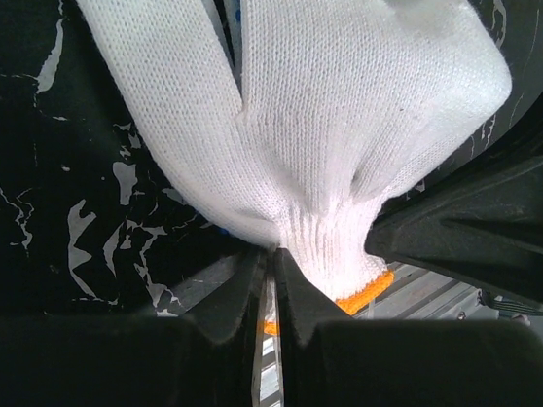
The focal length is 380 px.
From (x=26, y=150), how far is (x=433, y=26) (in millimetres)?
131

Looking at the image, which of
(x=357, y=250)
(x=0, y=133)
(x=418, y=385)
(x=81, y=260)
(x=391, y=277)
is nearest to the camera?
(x=418, y=385)

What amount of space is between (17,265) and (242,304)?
7.4cm

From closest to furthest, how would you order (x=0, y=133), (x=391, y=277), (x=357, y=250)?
(x=0, y=133) < (x=357, y=250) < (x=391, y=277)

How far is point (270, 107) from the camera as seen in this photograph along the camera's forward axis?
0.378 ft

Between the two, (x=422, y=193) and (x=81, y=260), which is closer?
(x=81, y=260)

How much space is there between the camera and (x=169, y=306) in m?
0.150

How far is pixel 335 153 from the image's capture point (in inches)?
5.05

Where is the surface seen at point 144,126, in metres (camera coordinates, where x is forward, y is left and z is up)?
(0.108, 0.036, 0.022)

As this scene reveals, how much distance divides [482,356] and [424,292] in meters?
0.268

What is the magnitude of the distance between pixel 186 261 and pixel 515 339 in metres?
0.128

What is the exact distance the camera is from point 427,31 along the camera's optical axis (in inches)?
4.89

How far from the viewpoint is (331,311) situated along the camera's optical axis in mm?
84

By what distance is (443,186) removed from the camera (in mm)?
172

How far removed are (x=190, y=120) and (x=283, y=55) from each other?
0.108 feet

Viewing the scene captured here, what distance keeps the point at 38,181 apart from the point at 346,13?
0.103 metres

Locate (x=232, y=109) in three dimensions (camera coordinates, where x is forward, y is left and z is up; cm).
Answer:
(11.4, 1.2, 2.8)

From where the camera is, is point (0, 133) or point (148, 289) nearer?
point (0, 133)

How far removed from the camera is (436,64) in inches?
4.82

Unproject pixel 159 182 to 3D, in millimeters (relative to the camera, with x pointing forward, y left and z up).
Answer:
(131, 39, 7)

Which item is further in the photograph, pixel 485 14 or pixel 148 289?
pixel 485 14

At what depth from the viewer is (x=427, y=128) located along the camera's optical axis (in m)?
0.135

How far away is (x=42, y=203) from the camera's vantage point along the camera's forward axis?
11.2cm
